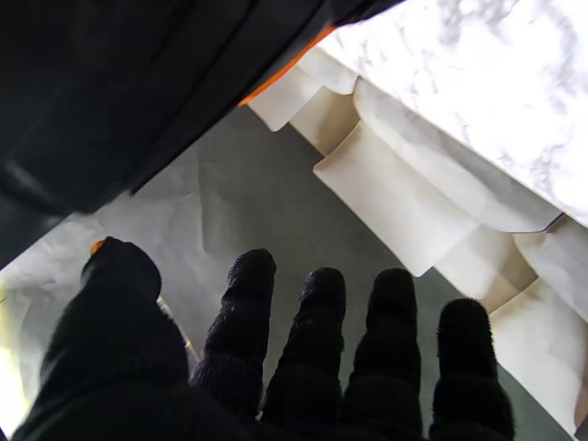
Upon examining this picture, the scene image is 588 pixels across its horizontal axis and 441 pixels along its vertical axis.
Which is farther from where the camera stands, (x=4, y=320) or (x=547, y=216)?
(x=4, y=320)

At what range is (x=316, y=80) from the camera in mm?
795

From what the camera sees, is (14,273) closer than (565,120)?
No

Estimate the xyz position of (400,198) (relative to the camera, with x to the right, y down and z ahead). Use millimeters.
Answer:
(206, -42, 686)

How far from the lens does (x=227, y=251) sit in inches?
28.77

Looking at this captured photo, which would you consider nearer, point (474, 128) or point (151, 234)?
point (474, 128)

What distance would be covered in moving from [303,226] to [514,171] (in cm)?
39.5

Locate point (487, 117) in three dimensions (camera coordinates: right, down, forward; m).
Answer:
(0.196, -0.104, 0.363)

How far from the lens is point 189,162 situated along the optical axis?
31.38 inches

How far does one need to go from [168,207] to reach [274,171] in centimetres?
25.6

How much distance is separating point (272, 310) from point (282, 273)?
76mm

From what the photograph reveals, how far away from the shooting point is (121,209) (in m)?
0.83

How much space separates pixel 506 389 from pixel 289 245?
0.44 meters

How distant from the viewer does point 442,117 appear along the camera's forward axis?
1.439 feet

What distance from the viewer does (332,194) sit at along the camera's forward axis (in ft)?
2.40

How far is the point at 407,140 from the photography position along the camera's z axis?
0.68 m

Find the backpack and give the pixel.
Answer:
(75, 82)

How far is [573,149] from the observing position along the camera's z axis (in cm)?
30.0
